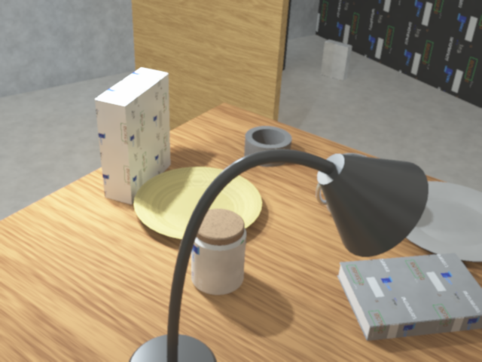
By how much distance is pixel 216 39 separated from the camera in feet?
8.57

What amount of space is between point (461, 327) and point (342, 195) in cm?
40.5

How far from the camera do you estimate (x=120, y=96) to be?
3.432 ft

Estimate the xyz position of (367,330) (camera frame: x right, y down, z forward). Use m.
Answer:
(0.191, 0.226, 0.867)

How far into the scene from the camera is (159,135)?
1.18m

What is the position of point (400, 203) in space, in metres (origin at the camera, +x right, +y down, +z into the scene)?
(0.174, 0.024, 0.624)

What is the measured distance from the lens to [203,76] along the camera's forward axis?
2753 millimetres

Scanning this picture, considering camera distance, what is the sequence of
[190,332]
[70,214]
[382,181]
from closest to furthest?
[382,181] < [190,332] < [70,214]

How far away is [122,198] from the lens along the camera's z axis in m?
1.13

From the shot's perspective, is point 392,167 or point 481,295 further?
point 481,295

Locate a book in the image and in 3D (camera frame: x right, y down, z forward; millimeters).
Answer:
(412, 296), at (272, 182, 908)

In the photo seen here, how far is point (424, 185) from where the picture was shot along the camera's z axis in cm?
63.8

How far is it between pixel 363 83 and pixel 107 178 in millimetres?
2910

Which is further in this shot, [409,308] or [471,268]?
[471,268]

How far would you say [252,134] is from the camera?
130.7 cm

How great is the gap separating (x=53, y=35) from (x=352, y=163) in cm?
307.3

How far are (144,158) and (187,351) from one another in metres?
0.45

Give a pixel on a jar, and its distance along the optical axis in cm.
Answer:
[219,253], 87.7 cm

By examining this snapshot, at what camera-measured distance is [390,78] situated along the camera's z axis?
3851 mm
